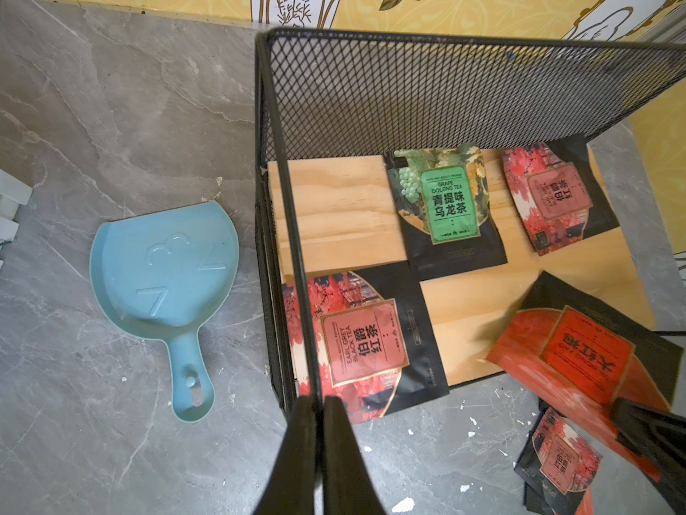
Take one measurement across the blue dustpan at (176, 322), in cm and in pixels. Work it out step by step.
Physical span ≈ 20.5 cm
Edges: (154, 213), (197, 420)
Span in the image = √((197 - 154)² + (420 - 213)²) = 211 px
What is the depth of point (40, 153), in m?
0.312
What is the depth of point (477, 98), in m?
0.172
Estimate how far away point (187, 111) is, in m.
0.357
